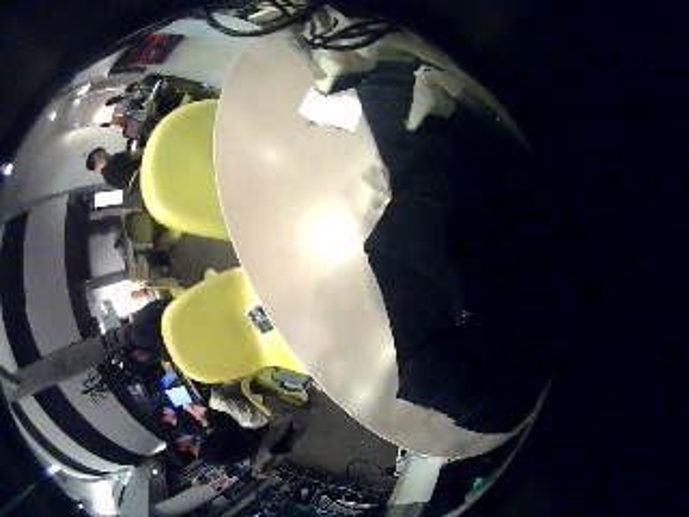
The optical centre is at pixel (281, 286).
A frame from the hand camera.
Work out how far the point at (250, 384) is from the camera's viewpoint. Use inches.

53.0 inches.

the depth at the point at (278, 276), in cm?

18.0 centimeters.

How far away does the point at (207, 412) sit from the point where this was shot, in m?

0.926 meters.

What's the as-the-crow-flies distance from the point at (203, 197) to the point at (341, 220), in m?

0.343 meters.

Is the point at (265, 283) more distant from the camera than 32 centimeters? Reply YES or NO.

NO.

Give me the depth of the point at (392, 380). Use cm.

12.3 centimeters.

